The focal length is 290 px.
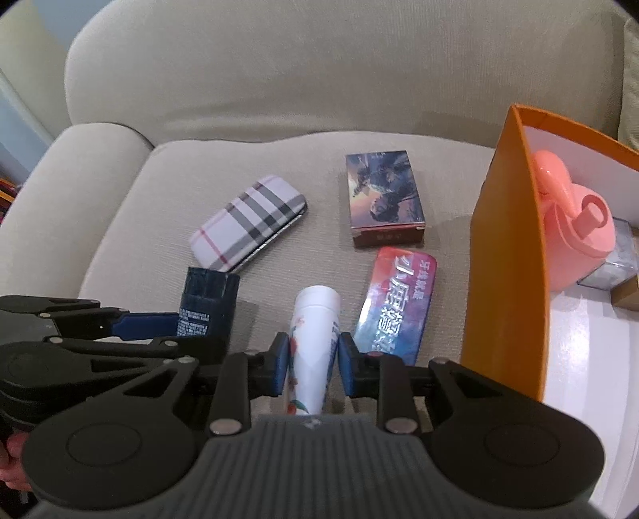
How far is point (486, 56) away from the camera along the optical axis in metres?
0.22

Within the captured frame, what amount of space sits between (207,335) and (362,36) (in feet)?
1.11

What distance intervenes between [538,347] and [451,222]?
0.16m

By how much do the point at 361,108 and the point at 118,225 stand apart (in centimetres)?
34.2

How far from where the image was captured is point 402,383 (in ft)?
0.24

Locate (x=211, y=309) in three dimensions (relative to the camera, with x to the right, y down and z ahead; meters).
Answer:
(-0.063, 0.026, 0.177)

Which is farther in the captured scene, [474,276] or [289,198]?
[289,198]

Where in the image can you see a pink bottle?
(575, 231)

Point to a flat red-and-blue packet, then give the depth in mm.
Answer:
[396,300], 192 mm

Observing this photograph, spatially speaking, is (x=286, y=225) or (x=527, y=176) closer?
(x=527, y=176)

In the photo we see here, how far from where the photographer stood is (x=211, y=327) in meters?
0.17

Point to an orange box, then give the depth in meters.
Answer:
(503, 260), 0.135 meters

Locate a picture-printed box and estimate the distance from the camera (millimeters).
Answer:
(383,197), 218 millimeters

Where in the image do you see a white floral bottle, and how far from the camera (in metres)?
(312, 338), 0.132 metres

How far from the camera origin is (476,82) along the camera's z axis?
0.25m

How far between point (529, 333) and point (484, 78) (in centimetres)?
30.4

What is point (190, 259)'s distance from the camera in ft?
0.86

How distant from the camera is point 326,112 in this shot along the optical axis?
33.7cm

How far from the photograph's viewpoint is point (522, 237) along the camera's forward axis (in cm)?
11.1

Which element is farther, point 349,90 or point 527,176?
point 349,90

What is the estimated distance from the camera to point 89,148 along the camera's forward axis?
345 millimetres

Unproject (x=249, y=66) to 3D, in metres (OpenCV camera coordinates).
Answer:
(-0.083, -0.266, 0.319)
